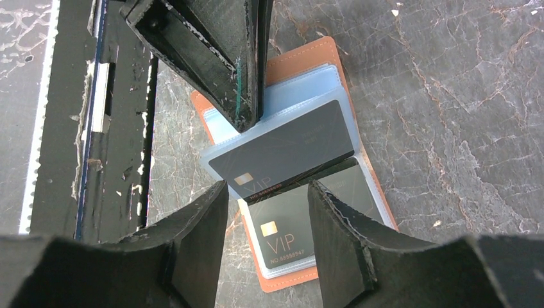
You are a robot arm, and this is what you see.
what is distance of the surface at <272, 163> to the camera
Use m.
0.182 m.

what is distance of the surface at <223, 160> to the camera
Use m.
0.169 m.

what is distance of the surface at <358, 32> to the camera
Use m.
0.221 m.

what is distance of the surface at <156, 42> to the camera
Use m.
0.143 m.

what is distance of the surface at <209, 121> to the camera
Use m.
0.182 m.

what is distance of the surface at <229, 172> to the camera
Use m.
0.177 m.

